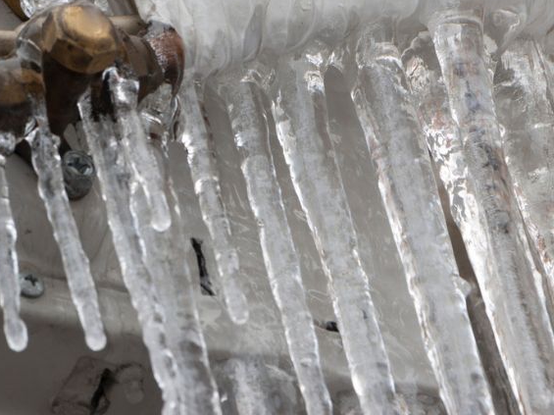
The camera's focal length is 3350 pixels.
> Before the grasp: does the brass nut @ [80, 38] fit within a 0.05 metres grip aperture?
Yes
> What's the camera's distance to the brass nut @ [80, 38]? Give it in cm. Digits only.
106.8
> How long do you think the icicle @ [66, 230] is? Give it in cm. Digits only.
7.7
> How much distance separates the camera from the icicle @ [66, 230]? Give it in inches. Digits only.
41.9
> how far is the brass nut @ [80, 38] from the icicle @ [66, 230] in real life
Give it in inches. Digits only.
2.4
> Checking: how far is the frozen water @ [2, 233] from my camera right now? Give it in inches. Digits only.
42.1
